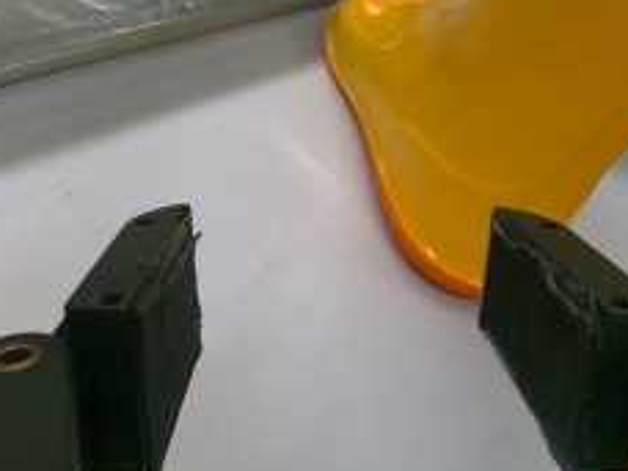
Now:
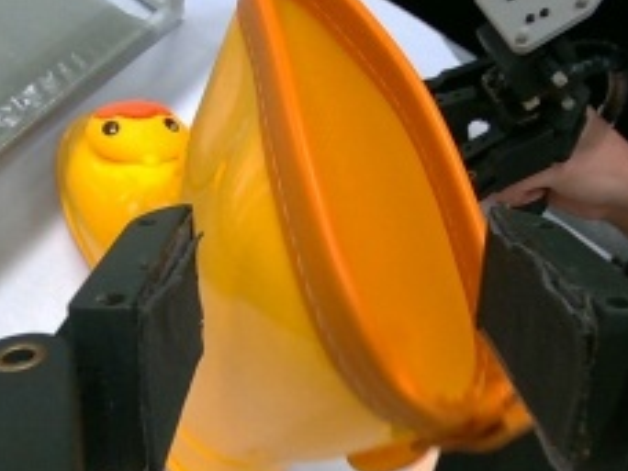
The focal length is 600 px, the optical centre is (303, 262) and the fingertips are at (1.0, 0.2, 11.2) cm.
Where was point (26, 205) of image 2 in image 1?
[293, 47]
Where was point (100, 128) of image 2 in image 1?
out of view
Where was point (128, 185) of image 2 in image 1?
[398, 15]
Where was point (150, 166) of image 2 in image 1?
[421, 0]
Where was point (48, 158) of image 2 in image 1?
[315, 26]
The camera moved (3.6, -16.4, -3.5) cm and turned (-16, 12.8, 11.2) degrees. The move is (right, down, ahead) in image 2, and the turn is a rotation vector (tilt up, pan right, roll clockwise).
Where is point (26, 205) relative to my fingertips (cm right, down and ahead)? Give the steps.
Same point in image 1: (293, 47)
Lens distortion: small
With the camera's turn undone = (293, 47) rotated by (16, -12.8, -11.2) degrees = (73, -161)
Disparity in y = -161 - 205 = -366 px
Pixels from centre = -161 - 262 = -423 px
Depth = (focal length * move down - pixels from centre * move ahead) / disparity = (600 * (-16.4) - (-423) * (-3.5)) / (-366) = (-9840 - 1480.5) / (-366) = -11320.5 / (-366) = 30.9 cm
Right of the camera = (x - centre x) * depth / focal length = (26 - 303) * 30.9 / 600 = -14.3 cm
Down from the camera = (y - centre y) * depth / focal length = (205 - 262) * 30.9 / 600 = -2.9 cm
From the fingertips = (right, down, depth) - fingertips = (-14.3, -2.9, 30.9) - (1.0, 0.2, 11.2) = (-15.3, -3.1, 19.7) cm
If I closed now, would that point be between the fingertips? no
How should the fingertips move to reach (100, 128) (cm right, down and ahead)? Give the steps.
Same point in image 1: out of view, so can't triangulate
Estimated depth ~ 28.6 cm
Right of the camera = (x - centre x) * depth / focal length = (100 - 303) * 28.6 / 600 = -9.7 cm
Down from the camera = (y - centre y) * depth / focal length = (128 - 262) * 28.6 / 600 = -6.4 cm
From the fingertips = (right, down, depth) - fingertips = (-9.7, -6.4, 28.6) - (1.0, 0.2, 11.2) = (-10.7, -6.6, 17.4) cm
If I closed now, would that point be between the fingertips? no
